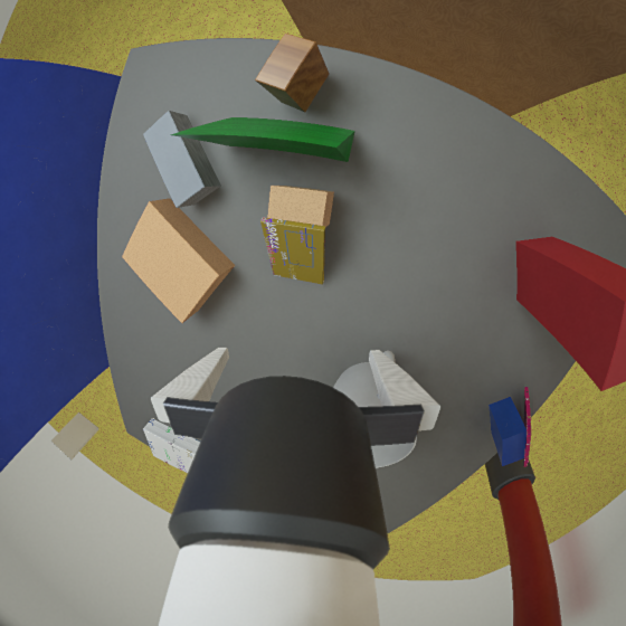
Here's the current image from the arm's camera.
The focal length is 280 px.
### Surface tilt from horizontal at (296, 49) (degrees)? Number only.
0

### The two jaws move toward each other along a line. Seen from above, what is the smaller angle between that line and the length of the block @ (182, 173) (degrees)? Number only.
64

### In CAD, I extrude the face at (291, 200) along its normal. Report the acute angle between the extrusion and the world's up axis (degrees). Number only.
0

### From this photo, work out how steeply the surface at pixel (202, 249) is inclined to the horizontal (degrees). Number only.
89

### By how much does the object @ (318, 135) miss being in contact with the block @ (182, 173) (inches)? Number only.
1.0

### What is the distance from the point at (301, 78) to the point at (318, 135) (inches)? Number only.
2.1

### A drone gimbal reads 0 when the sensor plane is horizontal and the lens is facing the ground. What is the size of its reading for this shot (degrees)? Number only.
28

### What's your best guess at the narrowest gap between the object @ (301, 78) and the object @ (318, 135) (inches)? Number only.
0.4

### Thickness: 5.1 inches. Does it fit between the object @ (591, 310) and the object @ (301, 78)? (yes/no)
yes

